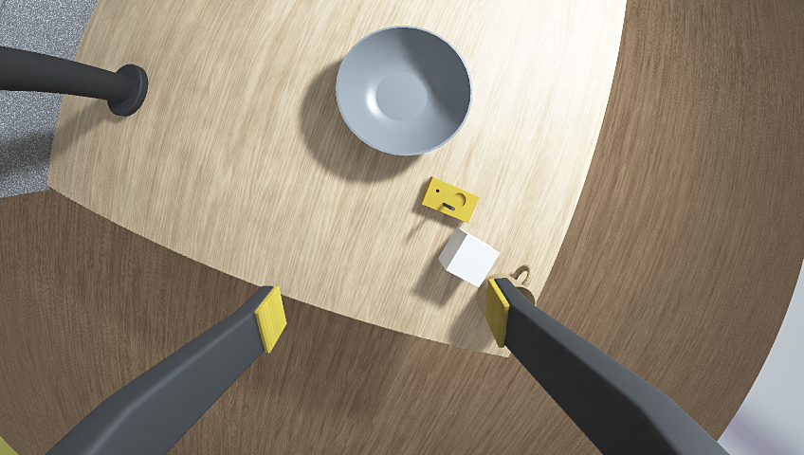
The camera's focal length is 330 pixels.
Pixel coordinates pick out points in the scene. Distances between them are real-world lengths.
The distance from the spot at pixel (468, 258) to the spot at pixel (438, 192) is 100mm.
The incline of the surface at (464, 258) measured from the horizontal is 0°.
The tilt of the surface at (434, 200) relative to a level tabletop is 0°.
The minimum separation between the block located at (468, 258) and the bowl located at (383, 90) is 120mm.
